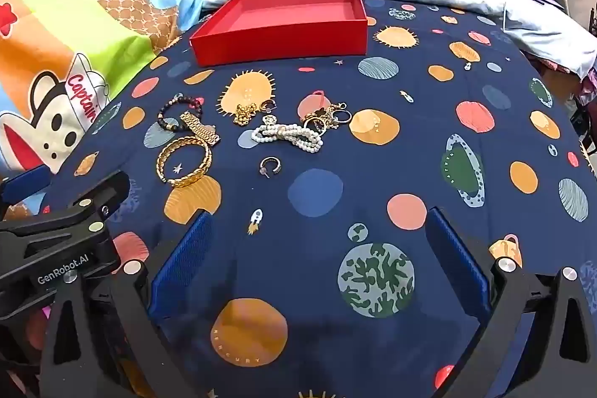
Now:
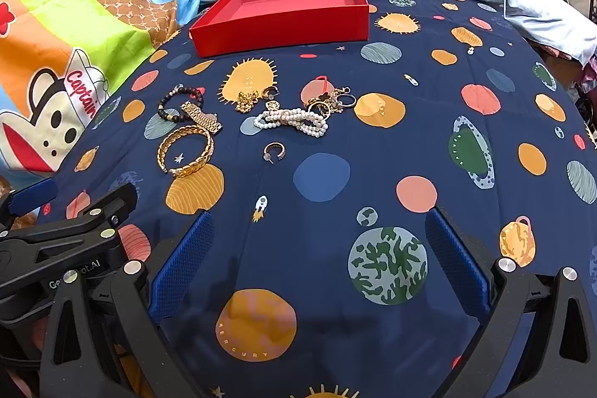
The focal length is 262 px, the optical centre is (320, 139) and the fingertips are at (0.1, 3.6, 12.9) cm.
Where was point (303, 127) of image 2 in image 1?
[298, 142]
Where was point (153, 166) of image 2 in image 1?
[151, 176]
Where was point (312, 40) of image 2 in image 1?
[310, 53]
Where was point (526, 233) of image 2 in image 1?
[514, 251]
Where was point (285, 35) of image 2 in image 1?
[284, 47]
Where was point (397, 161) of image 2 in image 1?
[389, 178]
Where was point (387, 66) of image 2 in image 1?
[383, 81]
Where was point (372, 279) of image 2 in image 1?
[360, 293]
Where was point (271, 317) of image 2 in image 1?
[264, 325]
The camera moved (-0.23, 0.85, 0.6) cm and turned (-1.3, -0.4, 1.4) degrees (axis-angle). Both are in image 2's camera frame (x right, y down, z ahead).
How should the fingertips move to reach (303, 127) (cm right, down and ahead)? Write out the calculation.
In image 1: (298, 142)
Lens distortion: small
Corrected for the turn = (298, 142) rotated by (1.3, 0.4, -1.4) degrees = (300, 137)
Disparity in y = 137 - 127 = 10 px
Pixels from centre = 137 - 139 = -2 px
Depth = (focal length * move down - pixels from centre * move ahead) / disparity = (262 * 0.85 - (-2) * 0.6) / 10 = (222.7 - (-1.2)) / 10 = 223.9 / 10 = 22.4 cm
Right of the camera = (x - centre x) * depth / focal length = (303 - 320) * 22.4 / 262 = -1.5 cm
Down from the camera = (y - centre y) * depth / focal length = (127 - 139) * 22.4 / 262 = -1.0 cm
Offset = (right, down, depth) - fingertips = (-1.5, -1.0, 22.4) - (0.1, 3.6, 12.9) = (-1.6, -4.6, 9.5) cm
If I closed now, would that point be between the fingertips? no
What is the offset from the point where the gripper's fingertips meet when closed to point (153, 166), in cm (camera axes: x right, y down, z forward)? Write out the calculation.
In image 1: (151, 176)
Lens distortion: too large to triangulate
Depth by eye ~ 21.2 cm
Right of the camera ~ -16.0 cm
Down from the camera ~ 2.7 cm
Offset = (right, down, depth) - fingertips = (-16.0, 2.7, 21.2) - (0.1, 3.6, 12.9) = (-16.1, -0.9, 8.3) cm
If I closed now, would that point be between the fingertips? no
